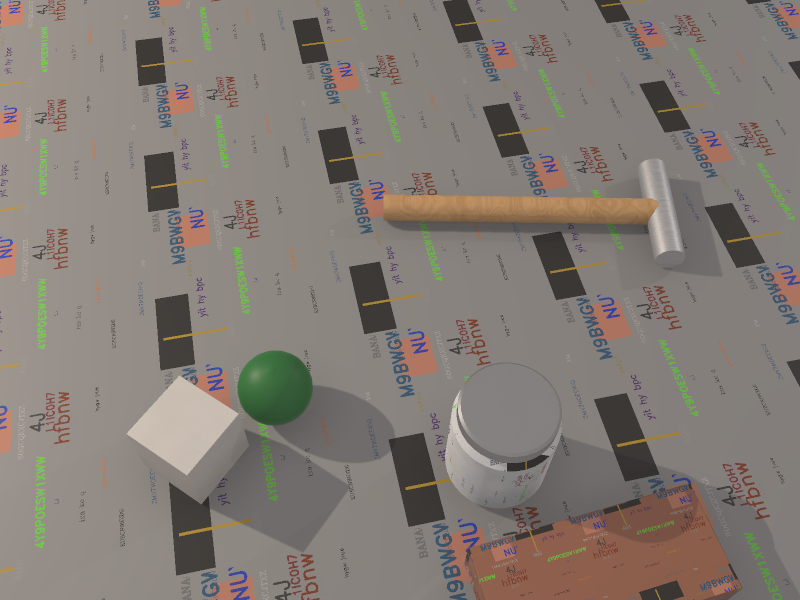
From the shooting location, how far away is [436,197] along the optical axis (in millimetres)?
800

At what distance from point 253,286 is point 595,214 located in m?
0.32

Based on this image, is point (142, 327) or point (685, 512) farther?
point (142, 327)

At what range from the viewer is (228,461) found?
0.67m

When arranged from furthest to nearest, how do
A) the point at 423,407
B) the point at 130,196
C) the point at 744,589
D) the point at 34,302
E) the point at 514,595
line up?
the point at 130,196 > the point at 34,302 > the point at 423,407 > the point at 744,589 > the point at 514,595

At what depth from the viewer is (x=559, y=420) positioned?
596 millimetres

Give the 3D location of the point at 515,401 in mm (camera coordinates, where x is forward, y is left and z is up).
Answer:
(603, -81, -71)

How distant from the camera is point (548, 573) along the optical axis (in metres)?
0.60

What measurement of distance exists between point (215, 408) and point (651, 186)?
17.83 inches

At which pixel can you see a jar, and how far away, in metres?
[502,434], 0.589 metres

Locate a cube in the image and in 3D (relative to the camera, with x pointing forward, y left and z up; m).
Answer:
[189,439], at (0.627, 0.153, -0.101)

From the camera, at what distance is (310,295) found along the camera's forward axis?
76.8cm

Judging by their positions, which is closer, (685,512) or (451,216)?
(685,512)

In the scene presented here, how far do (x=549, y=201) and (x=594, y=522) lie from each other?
309 millimetres

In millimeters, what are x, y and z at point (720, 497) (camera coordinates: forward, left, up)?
(671, -249, -154)

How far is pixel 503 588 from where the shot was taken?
593 millimetres

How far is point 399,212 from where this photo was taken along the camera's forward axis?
79.7cm

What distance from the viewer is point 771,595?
63.0 cm

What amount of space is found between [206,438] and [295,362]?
3.55 inches
